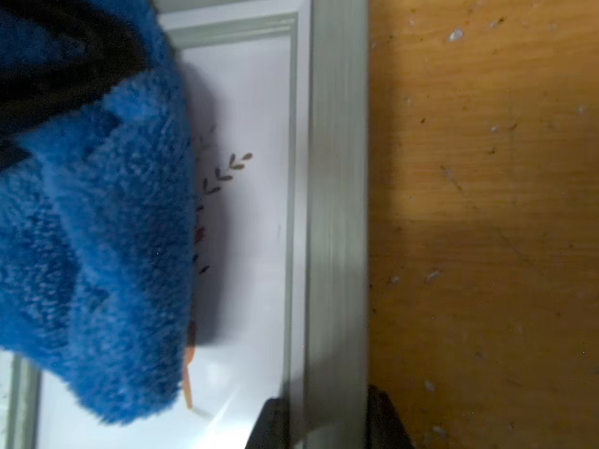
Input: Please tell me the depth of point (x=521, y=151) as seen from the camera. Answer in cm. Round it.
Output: That's 10cm.
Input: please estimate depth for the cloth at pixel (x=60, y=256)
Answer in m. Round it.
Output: 0.09m, roughly.
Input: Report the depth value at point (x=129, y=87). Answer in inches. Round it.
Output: It's about 4in away.
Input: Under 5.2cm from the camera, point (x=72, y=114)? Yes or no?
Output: No
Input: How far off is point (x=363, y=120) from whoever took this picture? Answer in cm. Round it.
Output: Depth: 9cm.
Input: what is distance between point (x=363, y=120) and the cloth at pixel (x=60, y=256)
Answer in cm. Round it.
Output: roughly 9cm
